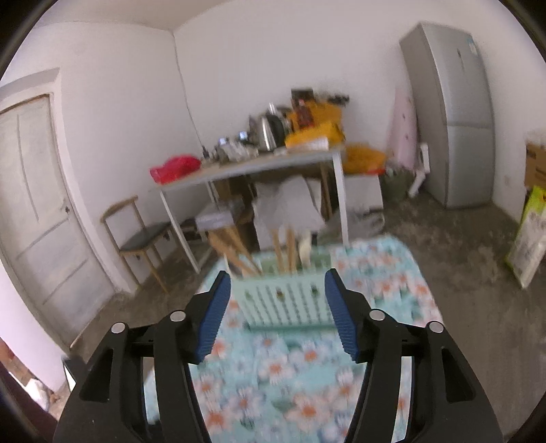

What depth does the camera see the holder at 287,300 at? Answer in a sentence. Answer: The depth is 0.33 m.
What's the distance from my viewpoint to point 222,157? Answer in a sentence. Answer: Its depth is about 1.02 m.
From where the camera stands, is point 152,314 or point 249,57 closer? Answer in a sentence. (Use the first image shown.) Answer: Pretty sure it's point 152,314.
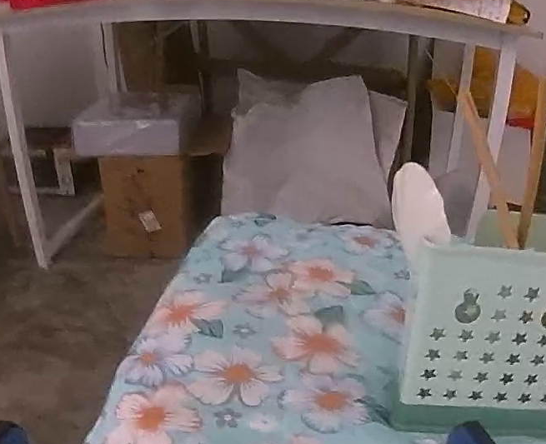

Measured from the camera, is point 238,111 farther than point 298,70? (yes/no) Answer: No.
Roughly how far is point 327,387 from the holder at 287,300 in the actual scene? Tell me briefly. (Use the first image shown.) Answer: 0.16 m or so.
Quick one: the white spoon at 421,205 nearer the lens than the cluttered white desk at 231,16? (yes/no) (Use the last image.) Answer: Yes.
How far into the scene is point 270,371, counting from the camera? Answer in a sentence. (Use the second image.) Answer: It's roughly 0.36 m from the lens.
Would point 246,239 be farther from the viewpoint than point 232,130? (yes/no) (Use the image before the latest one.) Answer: No.
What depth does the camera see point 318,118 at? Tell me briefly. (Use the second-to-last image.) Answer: Around 1.45 m.
